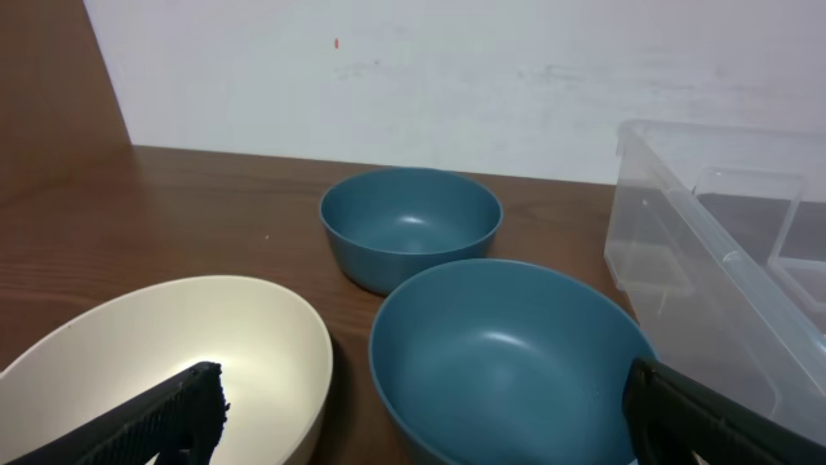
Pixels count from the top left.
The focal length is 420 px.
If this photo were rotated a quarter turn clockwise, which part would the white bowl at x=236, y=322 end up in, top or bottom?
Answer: top
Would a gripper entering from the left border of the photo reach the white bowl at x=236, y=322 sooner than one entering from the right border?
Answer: yes
